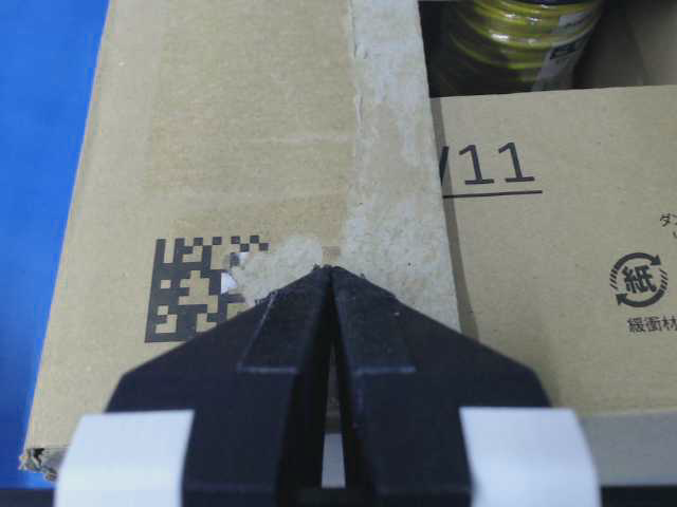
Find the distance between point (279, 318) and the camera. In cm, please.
12.2 cm

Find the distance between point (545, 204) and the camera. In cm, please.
18.6 cm

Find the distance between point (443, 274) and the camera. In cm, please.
16.8 cm

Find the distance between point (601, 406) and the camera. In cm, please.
15.9 cm

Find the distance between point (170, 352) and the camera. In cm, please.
10.5 cm

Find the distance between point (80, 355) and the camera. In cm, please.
15.8 cm

